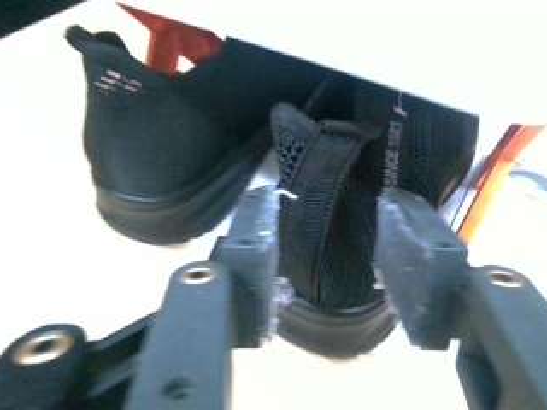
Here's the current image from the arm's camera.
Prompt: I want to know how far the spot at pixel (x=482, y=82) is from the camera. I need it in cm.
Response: About 7.2 cm.

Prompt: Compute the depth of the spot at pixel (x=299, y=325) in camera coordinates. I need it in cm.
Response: Around 16.9 cm.

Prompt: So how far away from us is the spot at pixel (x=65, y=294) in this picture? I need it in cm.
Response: Approximately 23.5 cm.

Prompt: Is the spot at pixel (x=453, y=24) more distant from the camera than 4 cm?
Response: yep

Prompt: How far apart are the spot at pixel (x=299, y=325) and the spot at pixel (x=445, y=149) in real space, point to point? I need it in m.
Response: 0.099 m

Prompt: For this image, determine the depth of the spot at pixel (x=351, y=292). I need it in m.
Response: Somewhere near 0.156 m.

